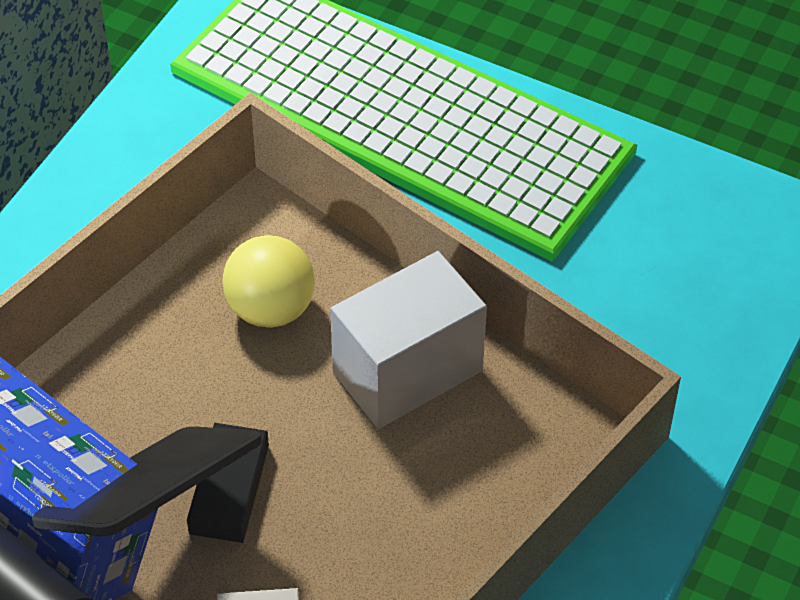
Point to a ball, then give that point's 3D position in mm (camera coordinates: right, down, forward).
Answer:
(268, 281), at (-93, -13, 1427)

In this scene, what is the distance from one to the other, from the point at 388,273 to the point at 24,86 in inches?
18.30

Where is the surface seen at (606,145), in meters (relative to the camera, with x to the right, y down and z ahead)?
(0.161, -0.120, 1.566)

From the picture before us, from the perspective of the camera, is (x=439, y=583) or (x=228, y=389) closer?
(x=439, y=583)

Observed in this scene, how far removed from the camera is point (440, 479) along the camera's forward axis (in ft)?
4.584

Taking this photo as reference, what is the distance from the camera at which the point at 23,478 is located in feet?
4.174

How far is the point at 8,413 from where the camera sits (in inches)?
51.62

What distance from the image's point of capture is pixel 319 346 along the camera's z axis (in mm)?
1466

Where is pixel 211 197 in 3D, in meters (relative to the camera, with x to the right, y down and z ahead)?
(-0.144, -0.078, 1.542)

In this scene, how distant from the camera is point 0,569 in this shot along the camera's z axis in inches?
48.47

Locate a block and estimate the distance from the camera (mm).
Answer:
[228, 495], 1364 mm

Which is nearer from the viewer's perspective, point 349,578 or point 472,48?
point 349,578

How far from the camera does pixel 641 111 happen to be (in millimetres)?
2704

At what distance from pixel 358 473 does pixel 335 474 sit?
1.6 centimetres

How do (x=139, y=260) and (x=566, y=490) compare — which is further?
(x=139, y=260)

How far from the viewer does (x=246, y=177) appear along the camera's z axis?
1563 millimetres

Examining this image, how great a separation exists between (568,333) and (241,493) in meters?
0.254

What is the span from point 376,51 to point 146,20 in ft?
4.064

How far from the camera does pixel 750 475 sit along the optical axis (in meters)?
2.357
